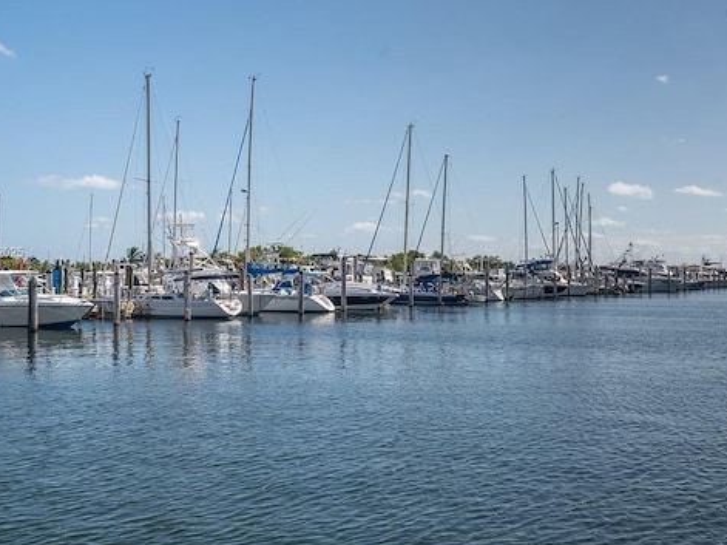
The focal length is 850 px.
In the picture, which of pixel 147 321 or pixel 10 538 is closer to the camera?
pixel 10 538

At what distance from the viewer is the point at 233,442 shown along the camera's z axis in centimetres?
2551

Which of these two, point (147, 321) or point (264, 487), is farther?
point (147, 321)

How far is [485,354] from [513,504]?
33.9 metres

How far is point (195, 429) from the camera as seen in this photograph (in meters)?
27.3

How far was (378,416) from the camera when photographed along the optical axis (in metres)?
30.4

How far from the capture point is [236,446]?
24.8 metres

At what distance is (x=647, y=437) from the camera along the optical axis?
89.0 ft

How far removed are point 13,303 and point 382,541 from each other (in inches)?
2048

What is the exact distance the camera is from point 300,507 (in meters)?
19.0

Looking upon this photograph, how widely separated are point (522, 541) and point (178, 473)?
9.14 metres

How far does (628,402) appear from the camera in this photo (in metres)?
34.5

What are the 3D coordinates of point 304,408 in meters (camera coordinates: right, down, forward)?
(-2.20, 5.07, 31.71)

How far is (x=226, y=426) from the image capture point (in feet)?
91.5

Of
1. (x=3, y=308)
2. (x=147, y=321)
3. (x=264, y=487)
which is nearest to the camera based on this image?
(x=264, y=487)

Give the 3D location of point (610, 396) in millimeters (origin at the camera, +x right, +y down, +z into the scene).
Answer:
(10327, 5169, 36086)

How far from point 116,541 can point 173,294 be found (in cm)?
6074

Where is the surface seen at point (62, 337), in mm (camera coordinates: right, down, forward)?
(-20877, 4509, 58180)

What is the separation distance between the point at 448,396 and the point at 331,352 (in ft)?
59.3

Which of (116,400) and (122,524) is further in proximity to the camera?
(116,400)

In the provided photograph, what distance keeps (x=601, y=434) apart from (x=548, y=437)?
6.35 feet

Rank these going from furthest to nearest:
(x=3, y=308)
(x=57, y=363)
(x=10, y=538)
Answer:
(x=3, y=308), (x=57, y=363), (x=10, y=538)

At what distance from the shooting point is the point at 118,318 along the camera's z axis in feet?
223
